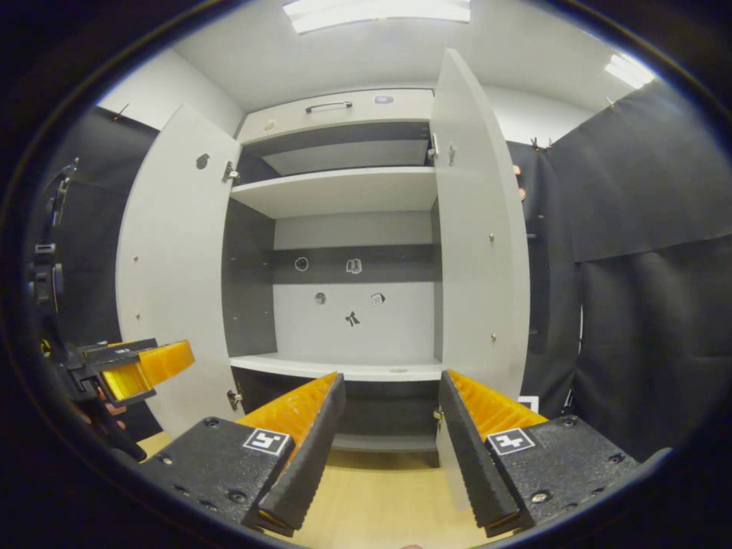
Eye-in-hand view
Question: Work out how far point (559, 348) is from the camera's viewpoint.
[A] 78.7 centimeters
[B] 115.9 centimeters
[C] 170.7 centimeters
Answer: A

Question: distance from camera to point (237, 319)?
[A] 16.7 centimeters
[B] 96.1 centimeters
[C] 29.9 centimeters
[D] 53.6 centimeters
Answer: D

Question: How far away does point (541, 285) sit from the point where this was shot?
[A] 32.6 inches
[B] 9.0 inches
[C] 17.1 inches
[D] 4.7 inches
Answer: A

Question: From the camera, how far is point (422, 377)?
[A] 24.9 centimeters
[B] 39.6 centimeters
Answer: B

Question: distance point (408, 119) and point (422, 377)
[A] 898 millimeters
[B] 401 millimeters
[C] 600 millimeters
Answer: C

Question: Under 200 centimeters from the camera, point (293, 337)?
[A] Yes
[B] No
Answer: A

